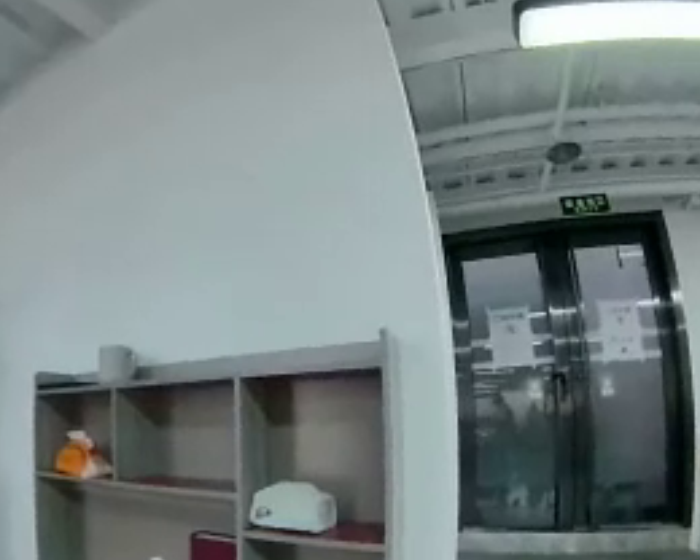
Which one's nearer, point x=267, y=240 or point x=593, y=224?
It's point x=267, y=240.
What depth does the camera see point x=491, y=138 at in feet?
The depth is 8.4ft.
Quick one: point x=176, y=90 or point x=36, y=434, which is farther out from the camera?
That would be point x=176, y=90.
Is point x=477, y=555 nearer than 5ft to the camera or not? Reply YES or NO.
NO
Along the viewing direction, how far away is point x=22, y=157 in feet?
Around 4.4ft.
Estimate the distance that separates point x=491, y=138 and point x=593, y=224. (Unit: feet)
It comes to 4.9ft.
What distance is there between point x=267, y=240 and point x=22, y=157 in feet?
It's about 4.2ft.
